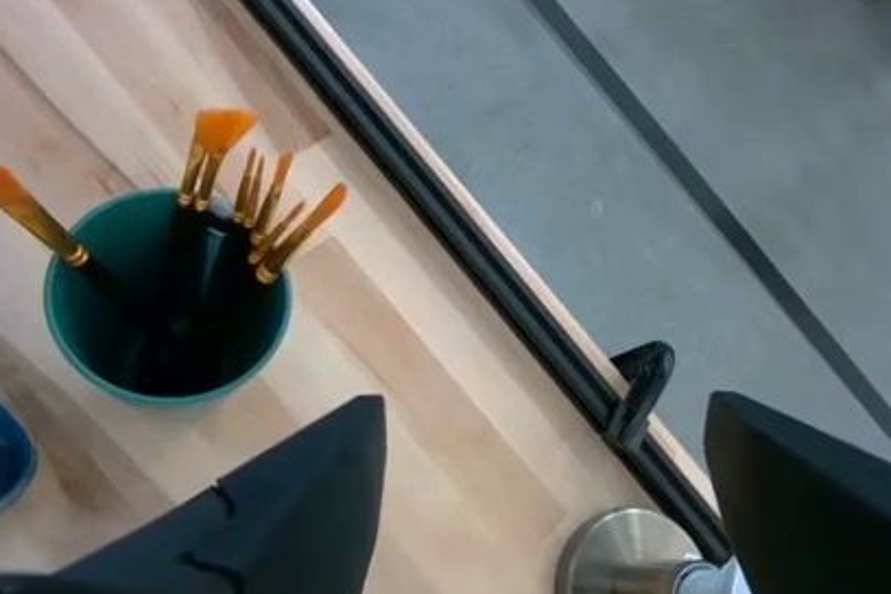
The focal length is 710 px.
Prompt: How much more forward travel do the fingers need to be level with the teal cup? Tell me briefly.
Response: Something like 17.5 centimetres.

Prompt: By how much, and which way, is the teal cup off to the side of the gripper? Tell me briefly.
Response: 15.8 centimetres left, approximately.

